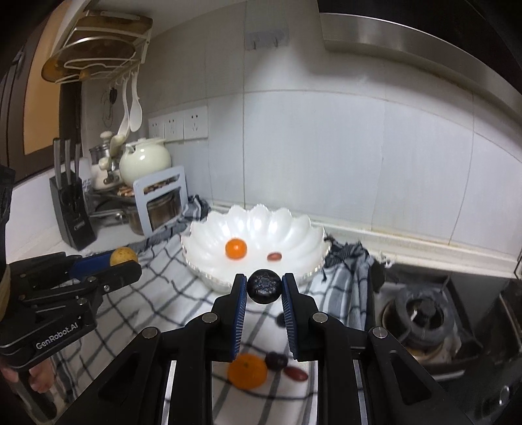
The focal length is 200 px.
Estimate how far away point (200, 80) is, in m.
0.43
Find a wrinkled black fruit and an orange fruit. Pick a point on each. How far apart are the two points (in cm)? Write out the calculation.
Wrinkled black fruit: at (263, 285), depth ~ 11.4 cm
Orange fruit: at (247, 371), depth ~ 17.7 cm
Difference in the image plane ~ 12.5 cm
Depth difference = 17.7 - 11.4 = 6.3 cm
Total distance = sqrt(difference in the image plane**2 + depth difference**2) = sqrt(12.5**2 + 6.3**2) = 14.0 cm
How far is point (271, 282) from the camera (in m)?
0.12
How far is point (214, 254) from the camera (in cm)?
41.2
